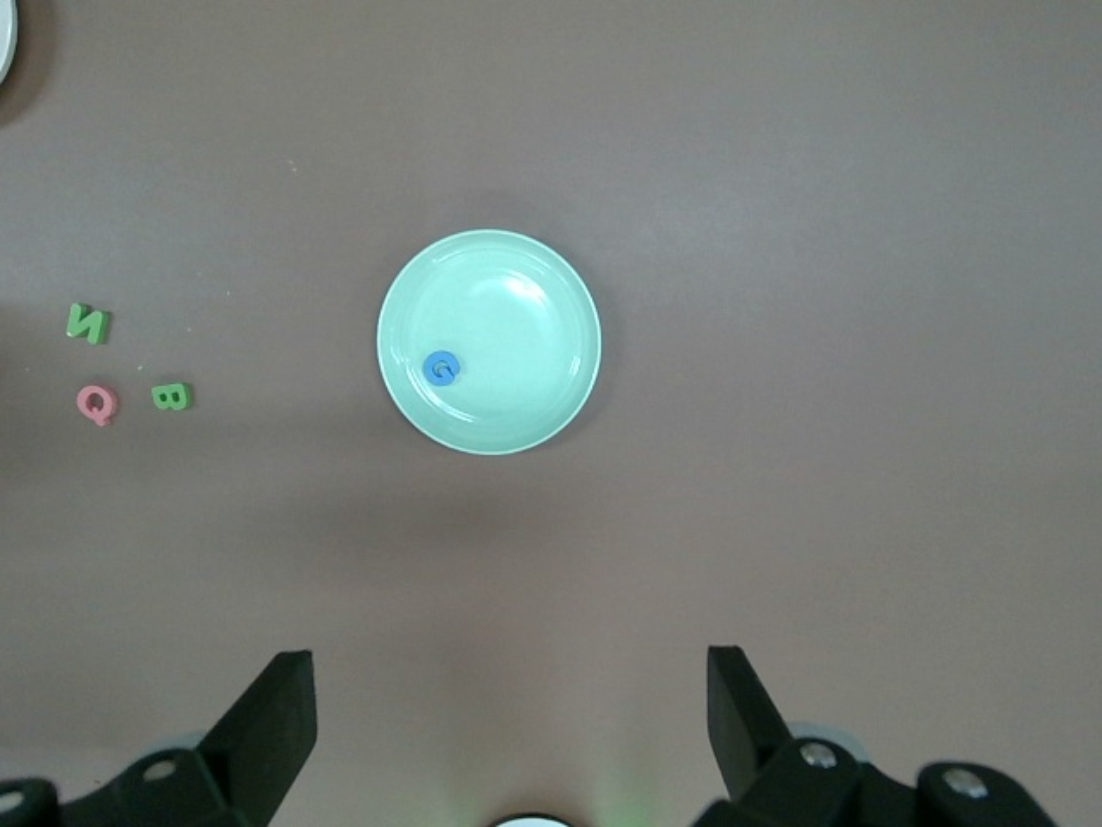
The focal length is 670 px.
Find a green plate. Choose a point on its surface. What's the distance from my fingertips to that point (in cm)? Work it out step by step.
Where the fingertips would meet: at (510, 659), depth ≈ 16.4 cm
Green plate: at (488, 319), depth ≈ 60.5 cm
Forward = object depth − fingertip depth = 60.5 − 16.4 = 44.1 cm
Right of the fingertips ≈ -5.0 cm
Down from the fingertips ≈ -14.7 cm
Distance = √(forward² + right² + down²) = √(44.1² + (-5.0)² + (-14.7)²) = 46.8 cm
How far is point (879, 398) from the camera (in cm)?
61.5
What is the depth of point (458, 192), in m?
0.59
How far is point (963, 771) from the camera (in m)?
0.10
